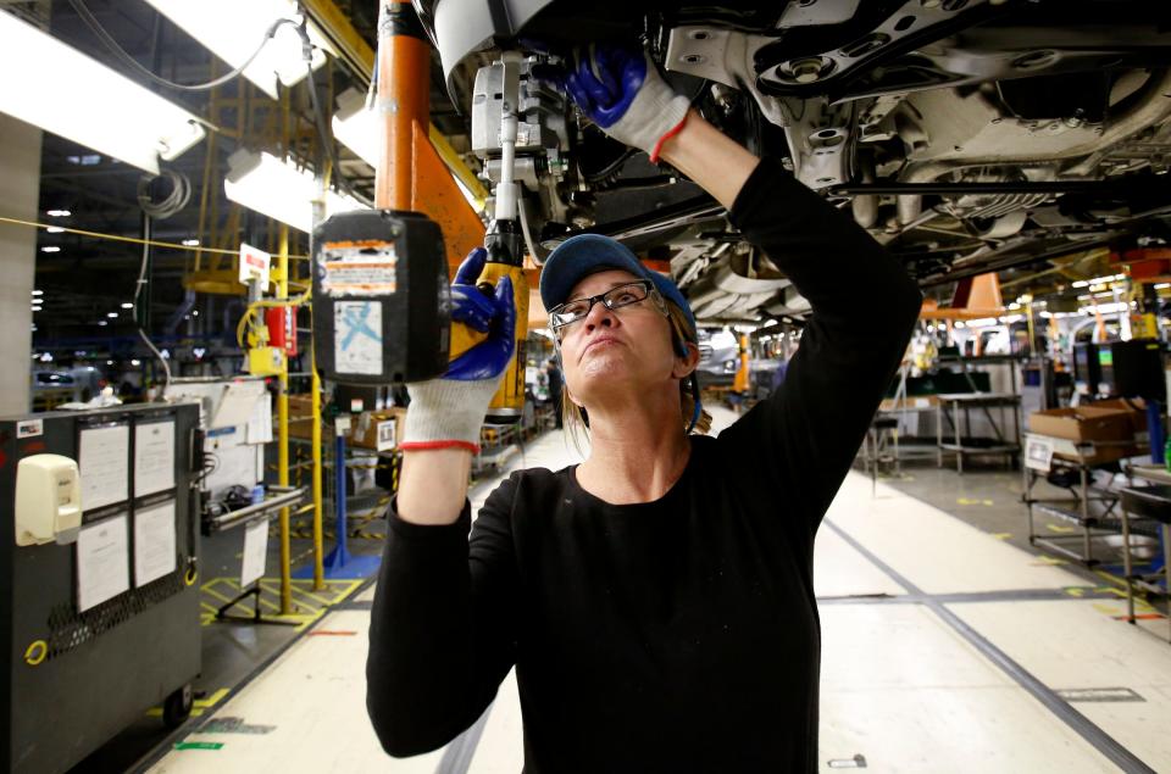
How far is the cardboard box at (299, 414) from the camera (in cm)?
450.4
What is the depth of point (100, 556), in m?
2.11
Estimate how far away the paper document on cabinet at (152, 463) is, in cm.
241.6
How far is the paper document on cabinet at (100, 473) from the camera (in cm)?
217.2
